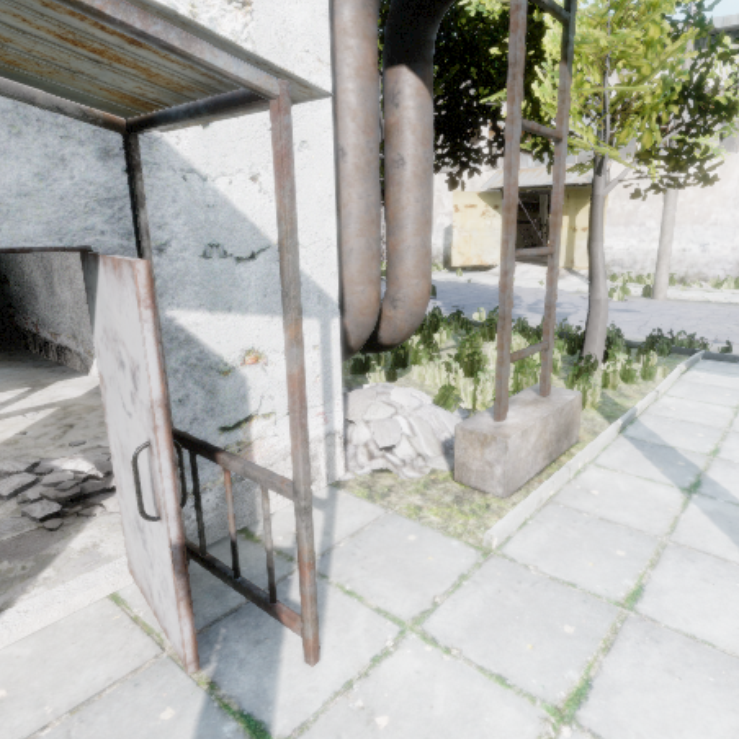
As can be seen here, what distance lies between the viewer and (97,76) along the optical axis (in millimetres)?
2569

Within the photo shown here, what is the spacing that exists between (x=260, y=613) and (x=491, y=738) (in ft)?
5.28

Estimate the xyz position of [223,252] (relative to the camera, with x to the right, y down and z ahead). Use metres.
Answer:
(-1.05, -0.86, 3.93)

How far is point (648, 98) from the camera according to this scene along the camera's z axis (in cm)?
704

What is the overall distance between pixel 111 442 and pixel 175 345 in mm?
747

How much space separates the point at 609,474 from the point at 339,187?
13.2 ft

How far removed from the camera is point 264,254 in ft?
13.7

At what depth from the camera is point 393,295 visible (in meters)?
6.49

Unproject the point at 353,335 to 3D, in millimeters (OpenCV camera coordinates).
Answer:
(-150, -381, 5936)

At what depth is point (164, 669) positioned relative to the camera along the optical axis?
310 cm

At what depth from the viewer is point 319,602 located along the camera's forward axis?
3.55 meters

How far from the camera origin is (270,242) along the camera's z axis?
4.20m

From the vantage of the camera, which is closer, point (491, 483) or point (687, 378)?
point (491, 483)

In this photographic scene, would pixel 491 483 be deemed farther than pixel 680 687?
Yes

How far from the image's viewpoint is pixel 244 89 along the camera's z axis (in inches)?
87.2

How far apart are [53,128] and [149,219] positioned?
2.21ft

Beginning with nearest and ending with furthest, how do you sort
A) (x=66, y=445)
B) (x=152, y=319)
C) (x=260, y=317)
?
(x=152, y=319)
(x=260, y=317)
(x=66, y=445)

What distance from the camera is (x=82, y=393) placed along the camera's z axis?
794 cm

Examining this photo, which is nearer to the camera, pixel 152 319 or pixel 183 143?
pixel 152 319

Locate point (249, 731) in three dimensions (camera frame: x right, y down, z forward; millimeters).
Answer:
(-578, 1787, 2682)

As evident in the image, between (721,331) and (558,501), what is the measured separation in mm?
10183

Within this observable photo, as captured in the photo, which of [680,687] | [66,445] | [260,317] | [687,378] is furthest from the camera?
[687,378]

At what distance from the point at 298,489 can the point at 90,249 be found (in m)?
1.94
